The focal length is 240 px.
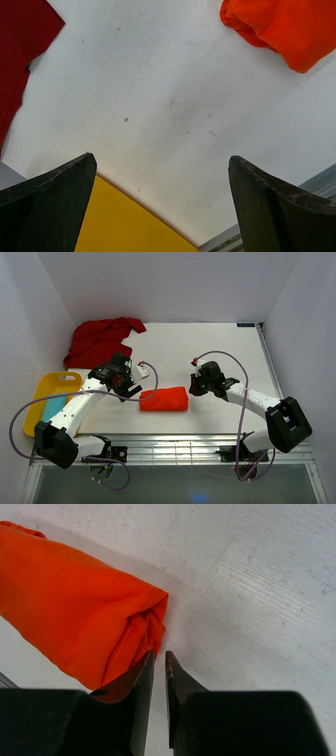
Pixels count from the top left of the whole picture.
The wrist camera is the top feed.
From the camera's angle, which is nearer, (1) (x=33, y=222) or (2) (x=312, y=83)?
(1) (x=33, y=222)

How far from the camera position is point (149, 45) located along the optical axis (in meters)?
0.252

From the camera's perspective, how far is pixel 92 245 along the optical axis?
0.283 metres

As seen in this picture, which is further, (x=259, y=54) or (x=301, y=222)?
(x=259, y=54)

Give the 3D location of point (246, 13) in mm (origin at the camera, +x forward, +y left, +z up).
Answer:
(162, -52, 74)

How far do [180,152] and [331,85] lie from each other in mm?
174

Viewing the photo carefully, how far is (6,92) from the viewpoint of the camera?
1.105ft

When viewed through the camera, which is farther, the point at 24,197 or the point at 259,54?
the point at 259,54

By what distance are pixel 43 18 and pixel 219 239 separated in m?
0.375

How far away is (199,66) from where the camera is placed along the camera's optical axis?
0.247 metres

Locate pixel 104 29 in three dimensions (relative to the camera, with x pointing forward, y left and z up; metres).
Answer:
(0.258, 0.067, 0.101)

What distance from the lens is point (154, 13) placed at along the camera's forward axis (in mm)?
235

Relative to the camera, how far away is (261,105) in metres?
0.246

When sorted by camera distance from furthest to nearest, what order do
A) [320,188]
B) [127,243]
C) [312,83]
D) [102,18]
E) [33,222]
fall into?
[127,243] > [320,188] > [102,18] > [312,83] > [33,222]

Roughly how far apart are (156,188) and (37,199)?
0.895 ft

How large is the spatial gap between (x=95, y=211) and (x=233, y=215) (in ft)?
0.612

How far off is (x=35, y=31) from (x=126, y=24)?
0.115 metres

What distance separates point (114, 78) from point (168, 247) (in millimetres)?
247

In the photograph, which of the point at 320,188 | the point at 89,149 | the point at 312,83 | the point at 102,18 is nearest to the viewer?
the point at 312,83

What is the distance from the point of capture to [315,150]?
0.824 feet

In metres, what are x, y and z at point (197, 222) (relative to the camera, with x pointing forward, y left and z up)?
(0.359, -0.044, -0.144)

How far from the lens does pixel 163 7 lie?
0.229 meters

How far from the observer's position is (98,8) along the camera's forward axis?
0.817ft
